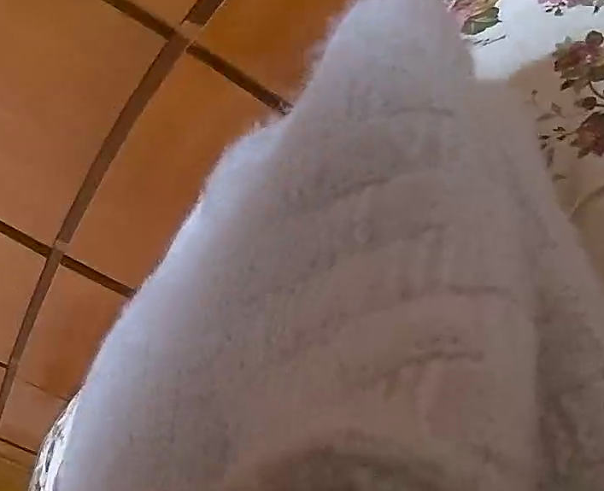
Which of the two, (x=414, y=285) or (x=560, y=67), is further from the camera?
(x=560, y=67)

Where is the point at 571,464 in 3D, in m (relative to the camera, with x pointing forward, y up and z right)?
(0.075, -0.037, 0.046)

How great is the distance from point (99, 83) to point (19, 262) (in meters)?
0.354

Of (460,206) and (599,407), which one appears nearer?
(599,407)

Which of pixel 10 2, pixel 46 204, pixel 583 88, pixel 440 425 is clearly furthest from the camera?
pixel 46 204

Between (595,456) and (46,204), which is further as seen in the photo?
(46,204)

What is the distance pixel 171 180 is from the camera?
65.0 centimetres

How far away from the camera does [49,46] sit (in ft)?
1.723

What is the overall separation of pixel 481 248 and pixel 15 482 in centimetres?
284.0

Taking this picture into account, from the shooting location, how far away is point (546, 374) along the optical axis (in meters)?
0.085

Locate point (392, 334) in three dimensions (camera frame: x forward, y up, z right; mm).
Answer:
(88, -15, 16)

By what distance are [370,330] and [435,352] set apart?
14 millimetres

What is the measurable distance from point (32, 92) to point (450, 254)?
0.626 metres

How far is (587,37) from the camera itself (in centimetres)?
17.9

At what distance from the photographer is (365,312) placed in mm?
95

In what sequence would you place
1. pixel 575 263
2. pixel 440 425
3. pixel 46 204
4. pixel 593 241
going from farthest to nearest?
pixel 46 204
pixel 593 241
pixel 575 263
pixel 440 425

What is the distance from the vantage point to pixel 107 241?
72.5 centimetres

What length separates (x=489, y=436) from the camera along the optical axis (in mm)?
70

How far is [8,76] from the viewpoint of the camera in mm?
547

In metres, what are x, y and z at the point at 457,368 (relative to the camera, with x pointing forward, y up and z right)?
(0.078, -0.019, 0.024)

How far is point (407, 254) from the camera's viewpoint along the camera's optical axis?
0.097m

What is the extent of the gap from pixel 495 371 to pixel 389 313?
0.87 inches

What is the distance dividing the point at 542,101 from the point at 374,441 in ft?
0.518
